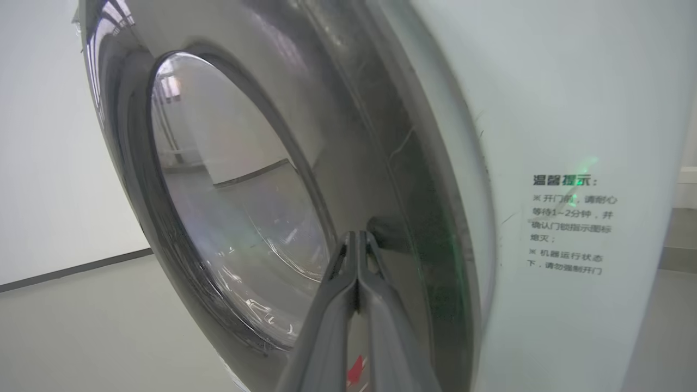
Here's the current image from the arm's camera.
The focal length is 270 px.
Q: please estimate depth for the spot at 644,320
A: 0.117m
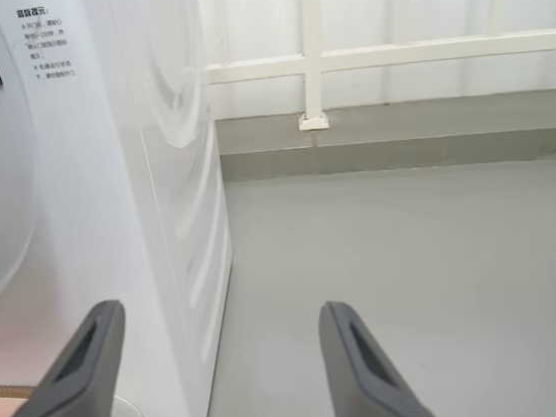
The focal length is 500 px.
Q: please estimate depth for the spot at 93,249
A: 0.426m
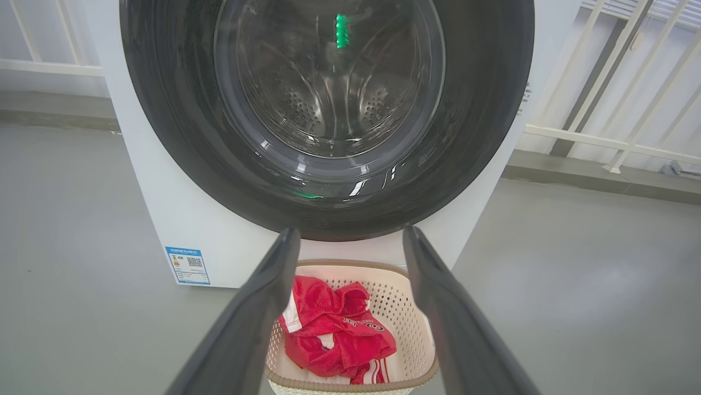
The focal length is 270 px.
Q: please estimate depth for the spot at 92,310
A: 0.549m
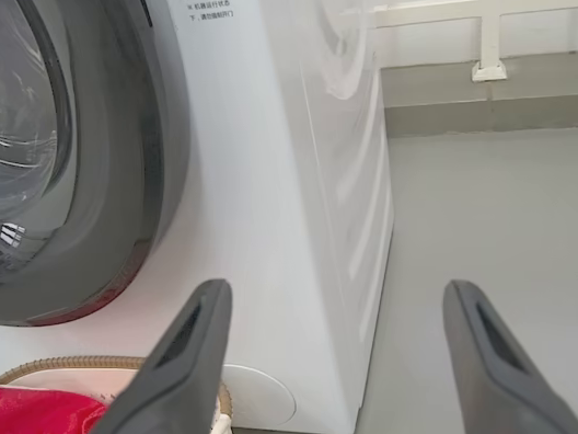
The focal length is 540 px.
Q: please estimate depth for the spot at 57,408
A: 0.576m
